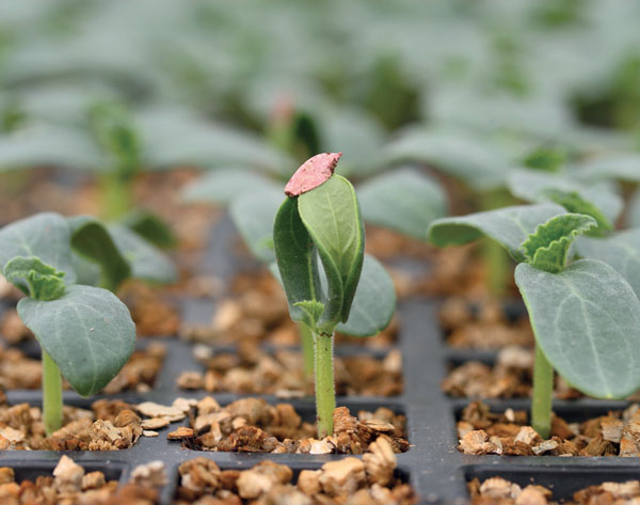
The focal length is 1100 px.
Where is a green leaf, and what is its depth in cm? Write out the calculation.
Position in the image: (335, 243)
Edge pixels: (331, 177), (341, 321)
Size in pixels = sqrt((341 - 331)**2 + (321 - 177)**2) = 144 px
Physical size ~ 2.4 cm
Depth = focal length * physical size / size in pixels = 1100 * 2.4 / 144 = 18.3 cm
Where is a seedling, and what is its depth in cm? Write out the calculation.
Position in the image: (337, 268)
Edge pixels: (316, 157), (331, 432)
Size in pixels = sqrt((331 - 316)**2 + (432 - 157)**2) = 275 px
Physical size ~ 4.7 cm
Depth = focal length * physical size / size in pixels = 1100 * 4.7 / 275 = 18.8 cm
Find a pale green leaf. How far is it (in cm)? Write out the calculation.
Position in the image: (494, 226)
Edge pixels: (429, 235), (565, 212)
Size in pixels = sqrt((565 - 429)**2 + (235 - 212)**2) = 138 px
Physical size ~ 2.6 cm
Depth = focal length * physical size / size in pixels = 1100 * 2.6 / 138 = 20.7 cm
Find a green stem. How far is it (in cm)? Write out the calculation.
Position in the image: (324, 384)
Edge pixels: (323, 335), (325, 436)
Size in pixels = sqrt((325 - 323)**2 + (436 - 335)**2) = 101 px
Physical size ~ 1.8 cm
Depth = focal length * physical size / size in pixels = 1100 * 1.8 / 101 = 19.6 cm
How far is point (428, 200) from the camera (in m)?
0.24
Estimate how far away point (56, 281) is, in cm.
19.3
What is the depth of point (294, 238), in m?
0.19
